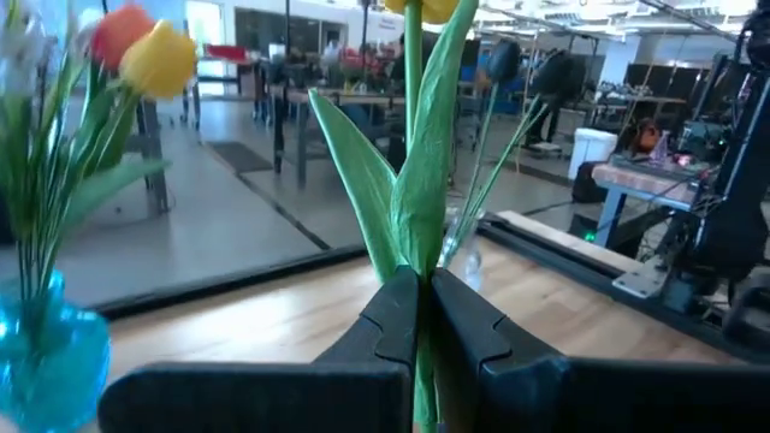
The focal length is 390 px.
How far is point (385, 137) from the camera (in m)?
4.085
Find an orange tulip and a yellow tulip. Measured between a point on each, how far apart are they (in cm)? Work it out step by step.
Orange tulip: at (126, 23), depth ≈ 24.5 cm
Yellow tulip: at (159, 60), depth ≈ 23.8 cm
Difference across the image ≈ 3.6 cm
Depth difference = 24.5 - 23.8 = 0.7 cm
Distance = √(difference across the image² + depth difference²) = √(3.6² + 0.7²) = 3.7 cm
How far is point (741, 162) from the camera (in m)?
0.461
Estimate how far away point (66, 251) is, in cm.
230.8
